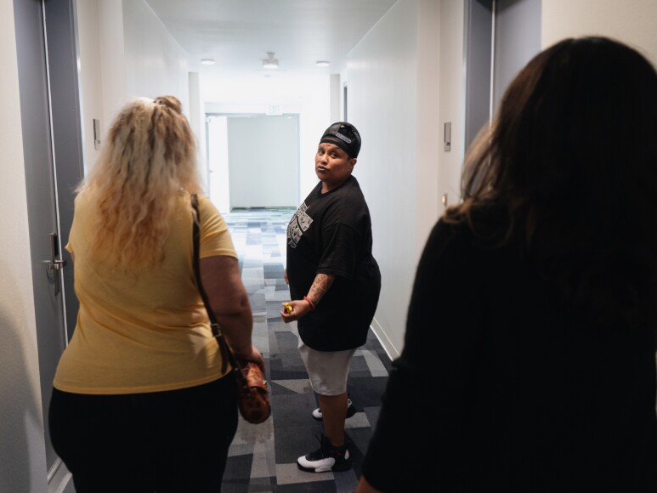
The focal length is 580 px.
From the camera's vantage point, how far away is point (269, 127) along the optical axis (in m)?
13.2

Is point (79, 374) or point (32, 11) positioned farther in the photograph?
point (32, 11)

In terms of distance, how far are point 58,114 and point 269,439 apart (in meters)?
1.72

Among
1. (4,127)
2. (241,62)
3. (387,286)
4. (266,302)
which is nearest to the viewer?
(4,127)

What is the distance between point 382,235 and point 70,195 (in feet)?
8.23

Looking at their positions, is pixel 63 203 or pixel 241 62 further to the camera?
pixel 241 62

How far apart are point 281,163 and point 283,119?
101cm

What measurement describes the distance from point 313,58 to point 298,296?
443cm

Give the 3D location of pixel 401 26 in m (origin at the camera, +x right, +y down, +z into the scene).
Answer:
(0.46, -1.38, 3.63)

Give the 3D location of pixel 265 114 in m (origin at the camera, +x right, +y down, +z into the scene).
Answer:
(-1.35, -2.84, 12.39)

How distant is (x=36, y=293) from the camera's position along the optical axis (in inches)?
85.0

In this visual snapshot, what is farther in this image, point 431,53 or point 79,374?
point 431,53

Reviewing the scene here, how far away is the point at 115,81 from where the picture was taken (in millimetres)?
2893

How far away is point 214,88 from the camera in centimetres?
939

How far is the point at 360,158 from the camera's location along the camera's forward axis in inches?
205

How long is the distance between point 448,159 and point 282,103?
950 centimetres

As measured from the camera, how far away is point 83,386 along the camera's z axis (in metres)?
1.24

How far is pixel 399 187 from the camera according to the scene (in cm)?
375

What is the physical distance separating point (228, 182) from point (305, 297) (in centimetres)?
1116

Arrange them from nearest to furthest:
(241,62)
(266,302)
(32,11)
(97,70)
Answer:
(32,11), (97,70), (266,302), (241,62)

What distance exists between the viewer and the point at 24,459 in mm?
1698

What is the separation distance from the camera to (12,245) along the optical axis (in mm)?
1653

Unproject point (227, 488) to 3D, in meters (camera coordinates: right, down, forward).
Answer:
(-0.40, 0.96, 2.30)
